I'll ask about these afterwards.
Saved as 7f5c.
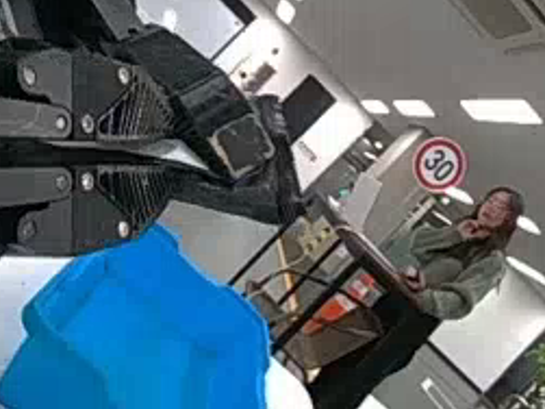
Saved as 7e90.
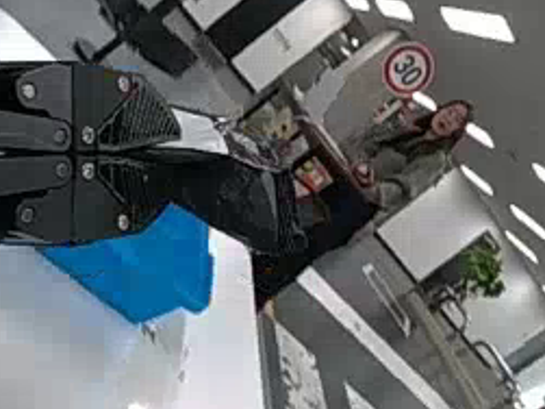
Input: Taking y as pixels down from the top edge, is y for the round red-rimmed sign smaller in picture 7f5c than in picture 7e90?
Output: No.
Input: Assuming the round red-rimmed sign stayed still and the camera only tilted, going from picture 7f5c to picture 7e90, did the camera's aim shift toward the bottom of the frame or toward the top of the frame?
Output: Toward the bottom of the frame.
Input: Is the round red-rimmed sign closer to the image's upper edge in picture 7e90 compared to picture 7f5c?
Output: Yes.
